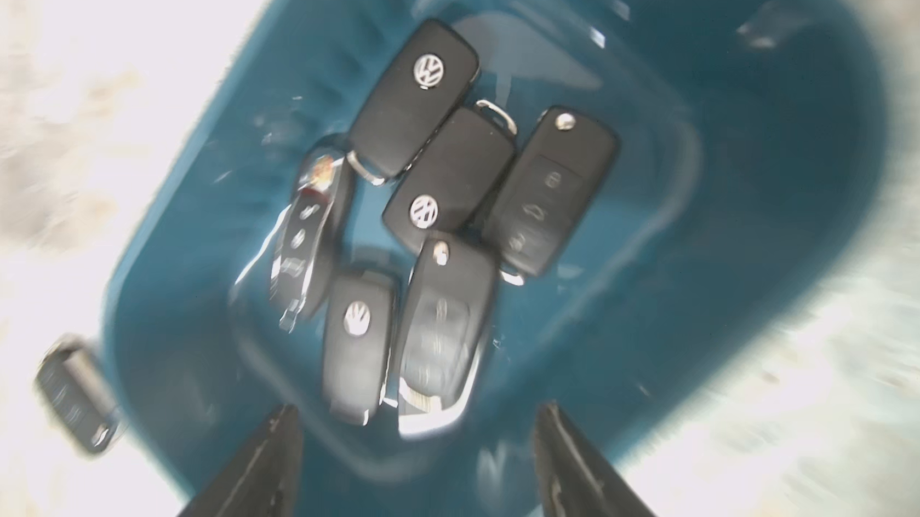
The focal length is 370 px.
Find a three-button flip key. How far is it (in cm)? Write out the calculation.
Position in the image: (423, 85)
Edges: (359, 173), (459, 36)
Size in the image = sqrt((459 - 359)**2 + (173 - 36)**2) = 170 px
Actual size ~ 7.2 cm
Depth = focal length * actual size / size in the image = 370 * 7.2 / 170 = 15.7 cm
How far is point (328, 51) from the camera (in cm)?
15.4
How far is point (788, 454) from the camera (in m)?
0.154
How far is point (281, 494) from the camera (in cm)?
8.0
